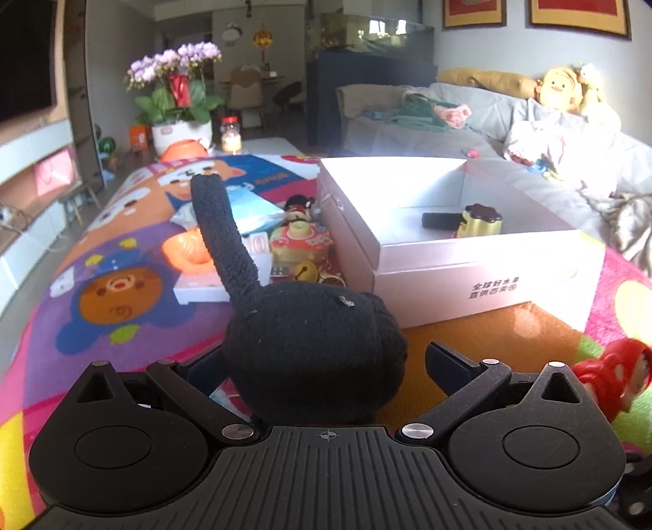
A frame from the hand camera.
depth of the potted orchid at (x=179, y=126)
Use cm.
96.7

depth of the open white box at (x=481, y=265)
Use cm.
18.5

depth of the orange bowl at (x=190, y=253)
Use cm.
21.7

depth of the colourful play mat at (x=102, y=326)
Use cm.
18.9

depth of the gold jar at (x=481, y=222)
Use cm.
25.9

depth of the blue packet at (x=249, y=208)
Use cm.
26.1

